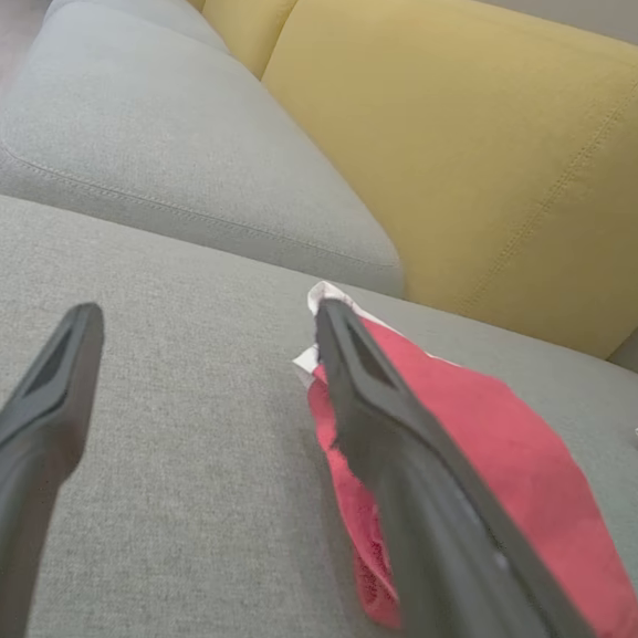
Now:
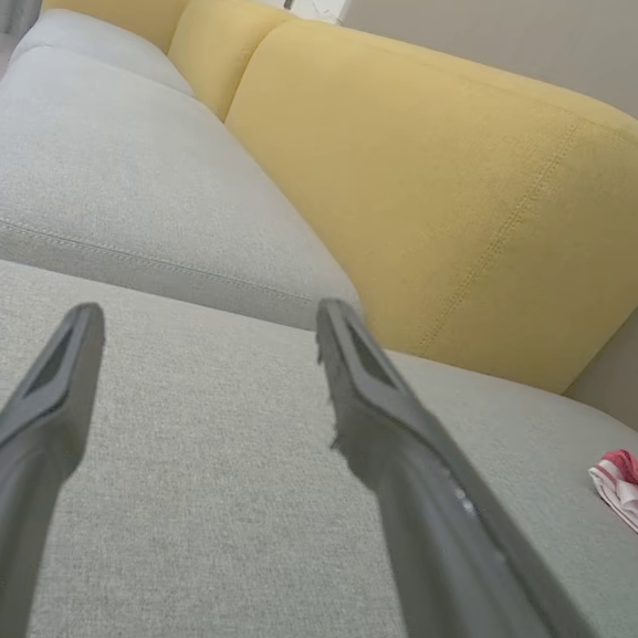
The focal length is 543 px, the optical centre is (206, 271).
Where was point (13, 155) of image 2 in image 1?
[55, 106]
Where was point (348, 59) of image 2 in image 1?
[394, 13]
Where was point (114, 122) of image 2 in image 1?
[152, 76]
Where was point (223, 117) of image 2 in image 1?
[260, 75]
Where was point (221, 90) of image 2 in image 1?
[258, 47]
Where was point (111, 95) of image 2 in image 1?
[148, 50]
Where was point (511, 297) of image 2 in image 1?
[558, 259]
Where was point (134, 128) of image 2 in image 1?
[172, 83]
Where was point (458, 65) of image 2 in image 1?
[511, 18]
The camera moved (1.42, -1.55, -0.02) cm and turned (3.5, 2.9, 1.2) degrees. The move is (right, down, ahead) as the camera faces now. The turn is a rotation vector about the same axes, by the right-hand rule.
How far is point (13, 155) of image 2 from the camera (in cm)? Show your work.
In image 1: (55, 106)
Lens distortion: small
Without the rotation = (55, 106) rotated by (-3.5, -2.9, -1.2) degrees = (25, 143)
Parallax in x = 25 − 13 = 12 px
Pixels from centre = 25 − 206 = -181 px
Depth = (focal length × move right − pixels from centre × move ahead) ÷ parallax = (543 × 1.42 − (-181) × (-0.02)) ÷ 12 = (771.06 − 3.62) ÷ 12 = 767.44 ÷ 12 = 64.0 cm
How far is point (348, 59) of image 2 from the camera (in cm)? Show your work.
In image 1: (394, 13)
Lens distortion: small
Without the rotation = (394, 13) rotated by (-3.5, -2.9, -1.2) degrees = (354, 53)
Parallax in x = 354 − 348 = 6 px, too small to triangulate
Estimated depth ≈ 105.2 cm
